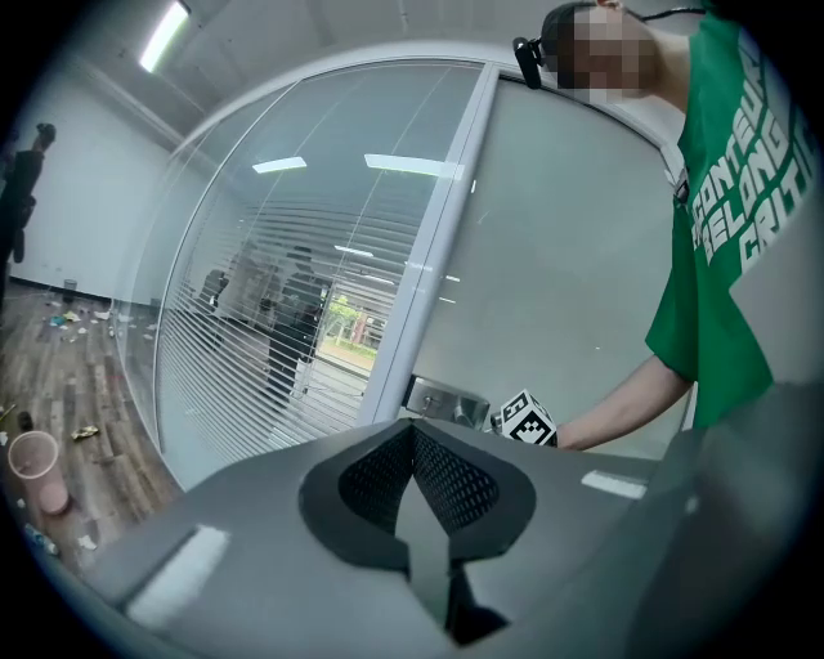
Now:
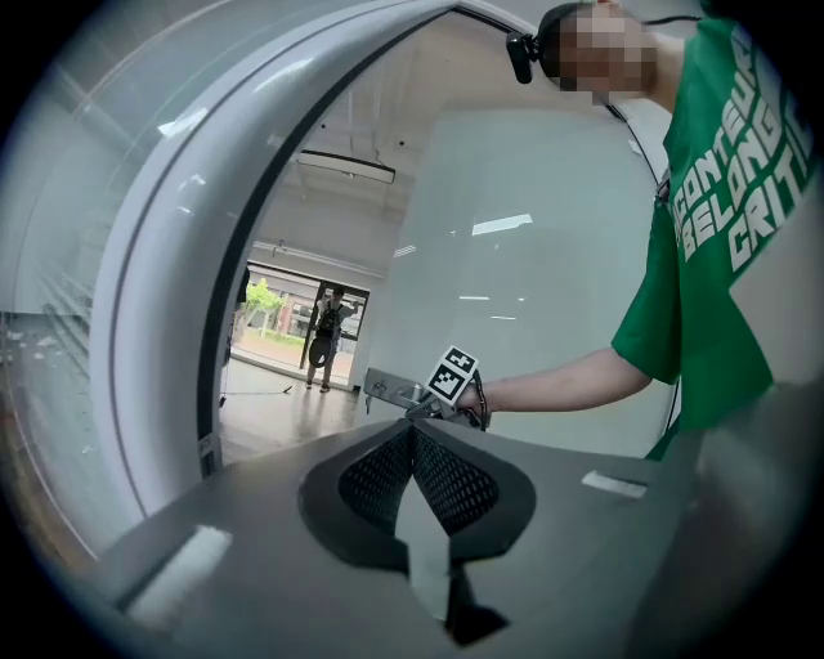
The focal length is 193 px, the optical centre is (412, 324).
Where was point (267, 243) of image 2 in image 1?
[348, 265]
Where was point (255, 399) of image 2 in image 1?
[332, 395]
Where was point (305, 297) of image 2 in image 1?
[377, 312]
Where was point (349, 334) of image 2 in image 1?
hidden
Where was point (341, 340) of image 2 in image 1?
hidden
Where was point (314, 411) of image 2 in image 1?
hidden
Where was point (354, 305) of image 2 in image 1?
hidden
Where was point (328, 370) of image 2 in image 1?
hidden
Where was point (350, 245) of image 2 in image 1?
hidden
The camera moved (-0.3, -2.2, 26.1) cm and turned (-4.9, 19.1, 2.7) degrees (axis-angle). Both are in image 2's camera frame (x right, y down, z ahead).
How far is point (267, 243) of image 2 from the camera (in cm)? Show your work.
Same point in image 1: (348, 265)
Lens distortion: too large to triangulate
Estimated depth: about 274.6 cm
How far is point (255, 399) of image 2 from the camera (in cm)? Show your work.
Same point in image 1: (332, 395)
Lens distortion: too large to triangulate
Estimated depth: about 190.3 cm
